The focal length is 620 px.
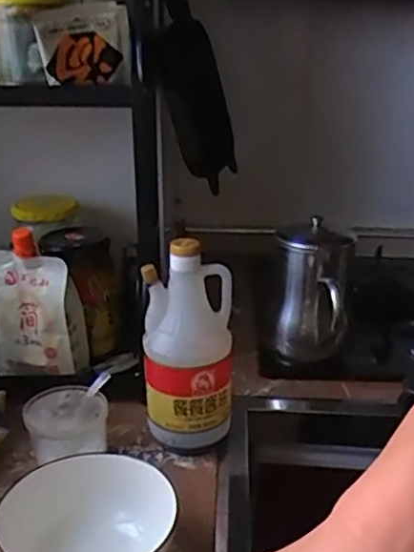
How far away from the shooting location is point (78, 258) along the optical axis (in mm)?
727

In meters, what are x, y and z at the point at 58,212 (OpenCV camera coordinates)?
(-0.188, -0.079, 0.810)

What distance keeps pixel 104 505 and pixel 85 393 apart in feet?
0.525

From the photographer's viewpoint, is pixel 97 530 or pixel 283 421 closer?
pixel 97 530

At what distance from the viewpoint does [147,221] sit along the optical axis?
0.833m

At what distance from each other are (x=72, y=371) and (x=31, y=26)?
0.361m

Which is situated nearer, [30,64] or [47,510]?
[47,510]

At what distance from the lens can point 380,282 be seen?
1055 millimetres

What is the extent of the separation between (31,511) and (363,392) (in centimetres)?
43.6

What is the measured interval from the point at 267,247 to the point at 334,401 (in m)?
0.519

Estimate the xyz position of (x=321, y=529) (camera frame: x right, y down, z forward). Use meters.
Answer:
(0.056, 0.123, 0.289)

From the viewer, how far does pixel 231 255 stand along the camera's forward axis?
1189 mm

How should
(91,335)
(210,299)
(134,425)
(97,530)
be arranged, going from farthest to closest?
(91,335) → (134,425) → (210,299) → (97,530)

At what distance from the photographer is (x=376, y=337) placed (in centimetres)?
91.4

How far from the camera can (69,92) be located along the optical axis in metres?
0.660

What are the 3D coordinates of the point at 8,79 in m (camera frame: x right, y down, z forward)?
(-0.205, -0.200, 0.678)

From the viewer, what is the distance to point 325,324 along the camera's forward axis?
0.755 m

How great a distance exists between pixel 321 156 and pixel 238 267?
261 millimetres

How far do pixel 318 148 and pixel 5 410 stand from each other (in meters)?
0.771

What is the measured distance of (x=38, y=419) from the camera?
1.956 ft

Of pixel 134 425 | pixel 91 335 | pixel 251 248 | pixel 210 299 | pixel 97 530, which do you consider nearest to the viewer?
pixel 97 530

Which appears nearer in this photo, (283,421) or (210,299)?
(210,299)

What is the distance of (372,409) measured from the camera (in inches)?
28.17
